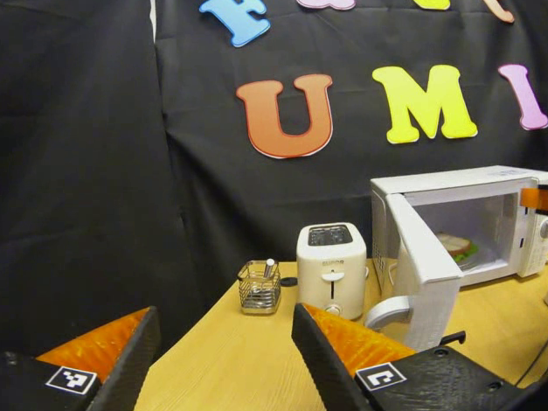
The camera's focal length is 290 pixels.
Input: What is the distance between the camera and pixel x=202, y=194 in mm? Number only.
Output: 942
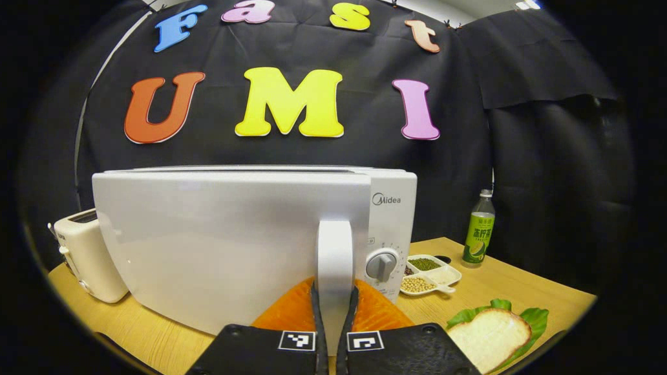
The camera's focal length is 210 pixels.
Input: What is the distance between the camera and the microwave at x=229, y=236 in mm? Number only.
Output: 134
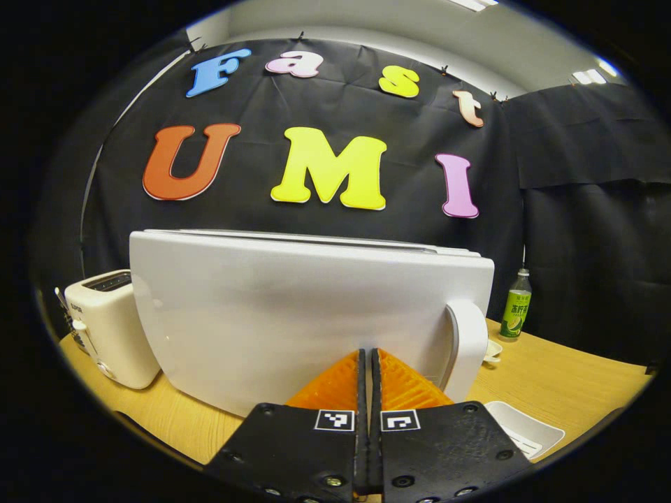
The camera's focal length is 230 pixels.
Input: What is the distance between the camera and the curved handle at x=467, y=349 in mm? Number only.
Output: 116
